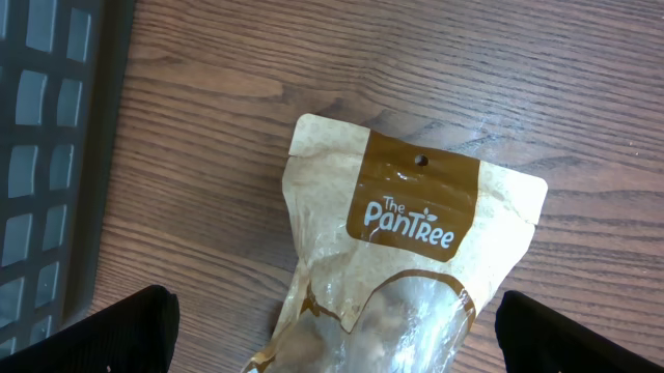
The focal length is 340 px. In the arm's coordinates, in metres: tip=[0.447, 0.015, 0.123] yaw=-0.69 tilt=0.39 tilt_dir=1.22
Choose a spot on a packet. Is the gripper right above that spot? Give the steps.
Packet: pixel (413, 216)
Spot straight below the gripper: (352, 235)
Gap right in the picture ≈ 0.032 m
Gap up in the picture ≈ 0.011 m
Picture right, in the arm's axes = (cos(yaw), sin(yaw)) = (cos(-0.69), sin(-0.69)) = (0.771, -0.637)
Picture up, in the arm's axes = (-sin(yaw), cos(yaw)) = (0.637, 0.771)
Move = gap right × picture right + gap up × picture up = 0.032 × (0.771, -0.637) + 0.011 × (0.637, 0.771) = (0.032, -0.012) m
Target = tip + move = (0.447, 0.015) + (0.032, -0.012) = (0.479, 0.003) m
Length of the move = √(0.032² + (-0.012)²) = 0.034 m
Lined up (within 0.02 m)? 0.034 ≥ 0.02, so no
